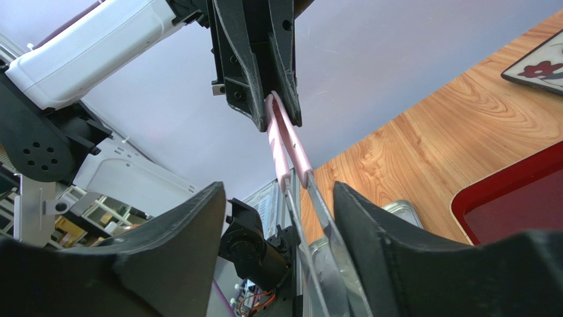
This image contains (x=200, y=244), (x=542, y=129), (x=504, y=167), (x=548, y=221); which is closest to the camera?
(x=200, y=244)

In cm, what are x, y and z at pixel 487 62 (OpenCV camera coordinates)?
(37.4, -17.0, 50.1)

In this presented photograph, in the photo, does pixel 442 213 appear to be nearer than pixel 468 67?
Yes

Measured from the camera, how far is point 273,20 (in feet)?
0.69

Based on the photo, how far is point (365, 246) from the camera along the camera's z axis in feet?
0.30

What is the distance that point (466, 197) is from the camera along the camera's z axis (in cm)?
33.7

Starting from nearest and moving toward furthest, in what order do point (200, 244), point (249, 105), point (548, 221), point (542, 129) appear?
point (200, 244), point (249, 105), point (548, 221), point (542, 129)

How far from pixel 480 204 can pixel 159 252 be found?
373mm

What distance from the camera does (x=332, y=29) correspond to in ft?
1.83

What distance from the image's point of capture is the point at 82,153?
321 millimetres

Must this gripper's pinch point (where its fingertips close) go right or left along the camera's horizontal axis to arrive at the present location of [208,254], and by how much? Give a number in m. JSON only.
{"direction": "left", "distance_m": 0.029}

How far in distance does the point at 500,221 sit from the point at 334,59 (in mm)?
412

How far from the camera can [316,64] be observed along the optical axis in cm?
59.4

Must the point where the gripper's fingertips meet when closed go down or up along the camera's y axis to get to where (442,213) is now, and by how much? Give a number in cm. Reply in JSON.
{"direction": "down", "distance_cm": 5.4}

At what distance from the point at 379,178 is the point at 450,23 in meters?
0.34

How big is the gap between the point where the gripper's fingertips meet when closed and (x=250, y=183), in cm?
62.8

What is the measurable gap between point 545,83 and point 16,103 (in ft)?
2.04

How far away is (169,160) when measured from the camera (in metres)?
0.74

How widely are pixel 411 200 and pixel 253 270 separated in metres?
0.25

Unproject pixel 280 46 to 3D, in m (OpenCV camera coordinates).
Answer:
(0.002, -0.082, 0.210)

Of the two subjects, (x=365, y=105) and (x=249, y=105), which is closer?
(x=249, y=105)

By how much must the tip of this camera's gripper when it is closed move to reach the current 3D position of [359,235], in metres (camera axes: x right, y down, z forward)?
(0.029, 0.010, -0.051)

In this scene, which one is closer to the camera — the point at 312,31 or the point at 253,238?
the point at 253,238

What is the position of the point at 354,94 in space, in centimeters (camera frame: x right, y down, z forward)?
(16.7, -13.8, 62.0)

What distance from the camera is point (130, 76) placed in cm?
63.6

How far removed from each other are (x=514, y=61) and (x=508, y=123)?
152 mm

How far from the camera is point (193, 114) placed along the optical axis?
0.68 metres
